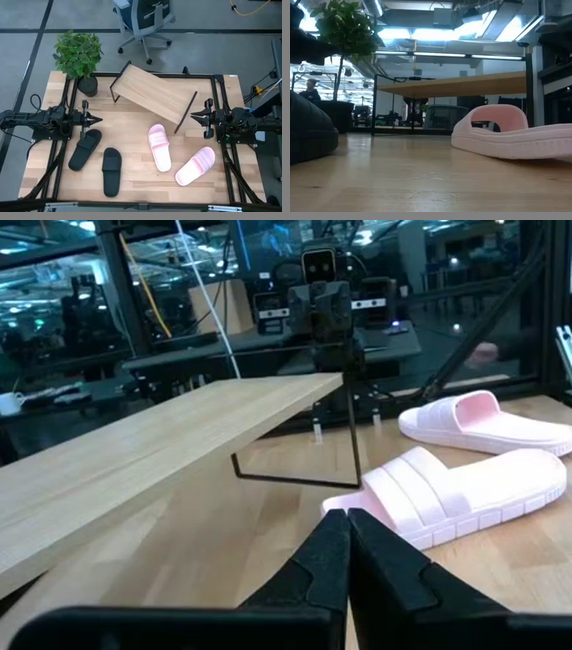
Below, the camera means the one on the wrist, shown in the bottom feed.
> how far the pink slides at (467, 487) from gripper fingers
about 32.1 centimetres
